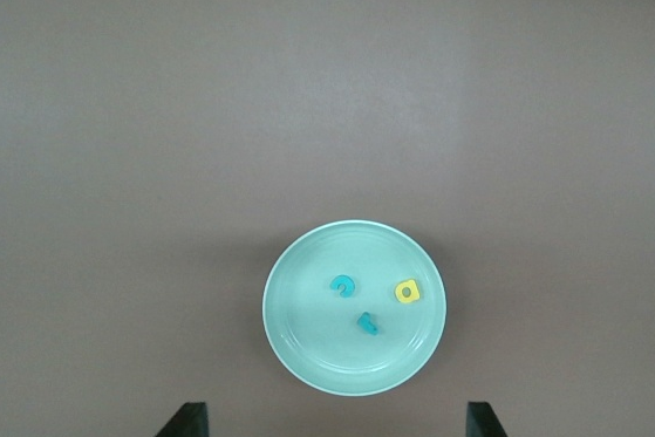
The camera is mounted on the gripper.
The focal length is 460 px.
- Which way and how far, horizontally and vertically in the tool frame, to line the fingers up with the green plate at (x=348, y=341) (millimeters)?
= 11 left, 81 down
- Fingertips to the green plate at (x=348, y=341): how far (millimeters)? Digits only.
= 353
